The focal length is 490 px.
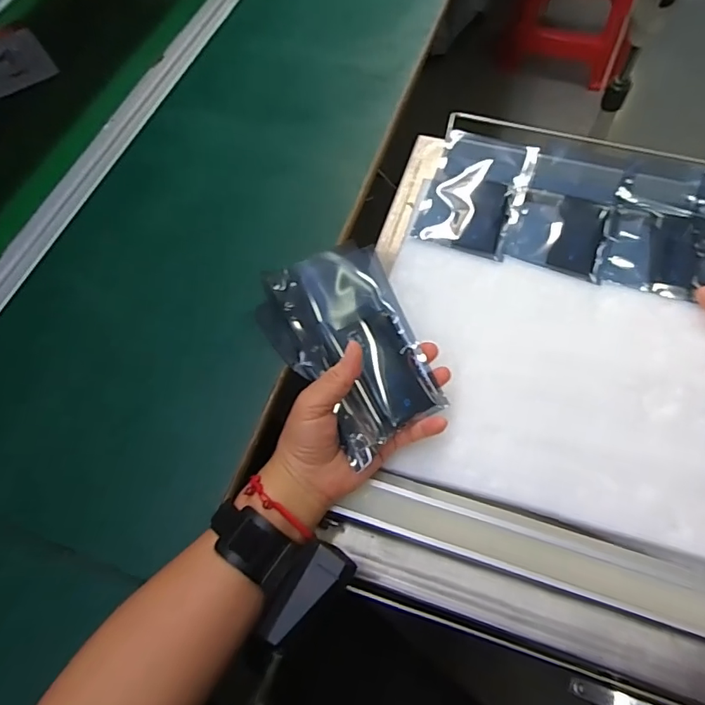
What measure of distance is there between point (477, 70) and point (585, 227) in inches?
52.99

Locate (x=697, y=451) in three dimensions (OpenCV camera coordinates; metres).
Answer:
(0.280, 0.080, 0.399)

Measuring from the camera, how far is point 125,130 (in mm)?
596

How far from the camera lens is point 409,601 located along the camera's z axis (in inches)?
15.47

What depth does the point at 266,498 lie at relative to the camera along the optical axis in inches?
13.54

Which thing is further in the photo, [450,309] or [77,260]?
[77,260]

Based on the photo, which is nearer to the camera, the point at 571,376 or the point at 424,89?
the point at 571,376

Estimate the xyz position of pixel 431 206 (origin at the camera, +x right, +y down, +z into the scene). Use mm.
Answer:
(82, -152, 511)

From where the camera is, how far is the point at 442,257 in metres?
0.488

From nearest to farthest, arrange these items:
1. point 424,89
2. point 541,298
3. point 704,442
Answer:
point 704,442 < point 541,298 < point 424,89

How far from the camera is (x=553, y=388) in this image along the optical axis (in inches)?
16.69

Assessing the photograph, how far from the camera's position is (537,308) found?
1.502 feet

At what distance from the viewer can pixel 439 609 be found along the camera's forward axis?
0.391 m

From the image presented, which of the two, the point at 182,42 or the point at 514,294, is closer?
the point at 514,294

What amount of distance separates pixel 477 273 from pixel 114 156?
0.440 meters

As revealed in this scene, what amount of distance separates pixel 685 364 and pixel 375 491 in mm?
295

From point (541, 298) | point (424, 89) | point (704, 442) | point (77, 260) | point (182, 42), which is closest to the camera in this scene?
point (704, 442)

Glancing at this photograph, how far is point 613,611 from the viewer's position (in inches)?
14.55

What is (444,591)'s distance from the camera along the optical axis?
1.294ft

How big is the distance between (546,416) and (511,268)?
152 millimetres

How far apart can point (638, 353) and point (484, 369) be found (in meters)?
0.140

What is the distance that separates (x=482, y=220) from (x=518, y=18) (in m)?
1.422

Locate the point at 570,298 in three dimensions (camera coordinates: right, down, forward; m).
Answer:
(0.205, -0.051, 0.463)
